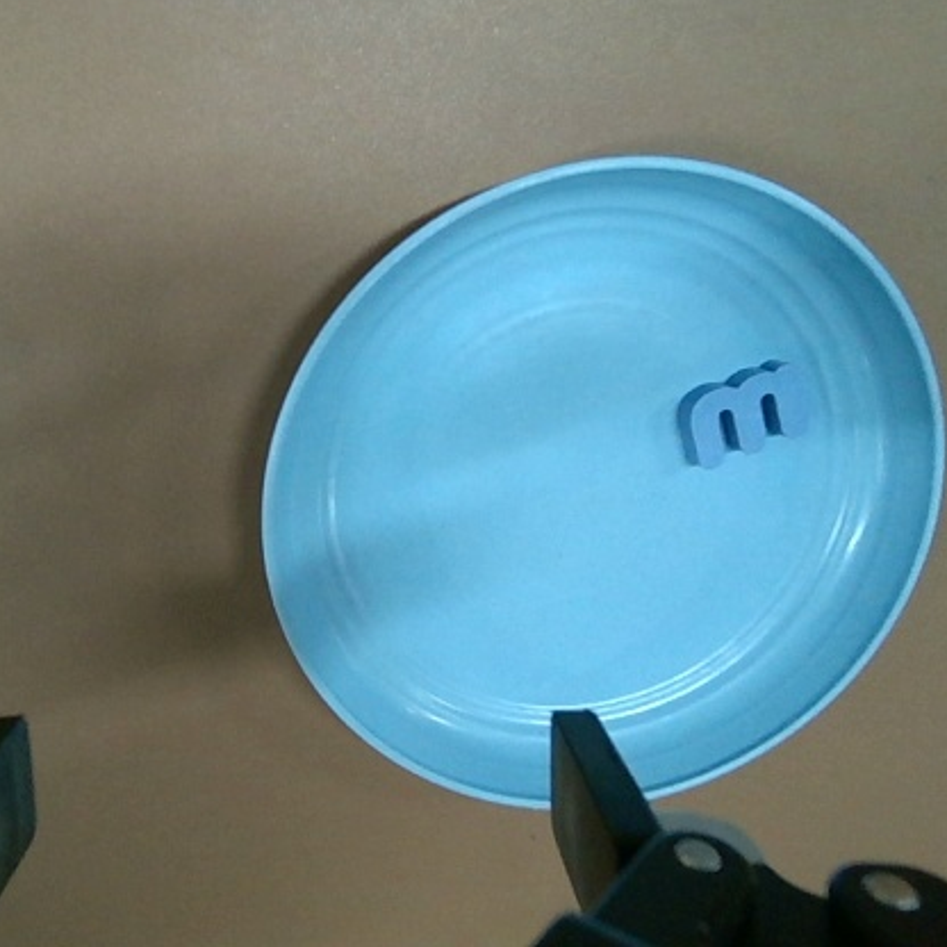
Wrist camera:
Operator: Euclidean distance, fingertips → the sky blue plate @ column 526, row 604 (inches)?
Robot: approx 5.1 inches
